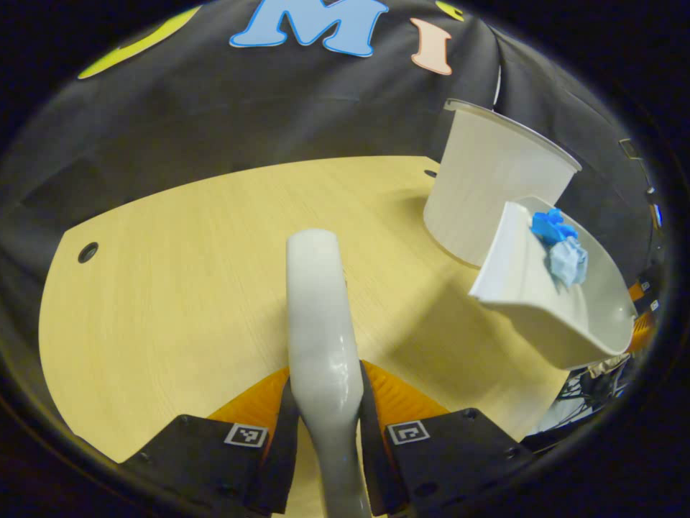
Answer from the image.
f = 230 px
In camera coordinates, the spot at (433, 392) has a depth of twenty centimetres.
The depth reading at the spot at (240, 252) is twenty-eight centimetres.
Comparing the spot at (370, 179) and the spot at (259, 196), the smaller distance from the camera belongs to the spot at (259, 196).
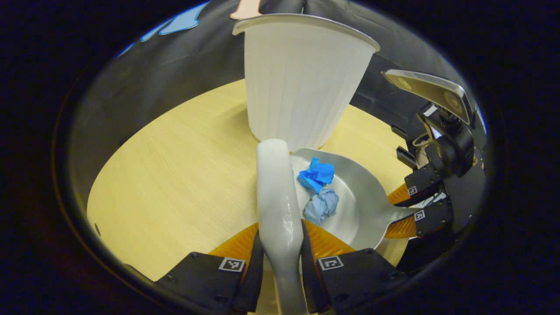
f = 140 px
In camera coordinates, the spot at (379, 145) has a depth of thirty-five centimetres.
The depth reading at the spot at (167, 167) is nineteen centimetres.
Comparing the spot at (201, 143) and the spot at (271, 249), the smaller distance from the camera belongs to the spot at (271, 249).
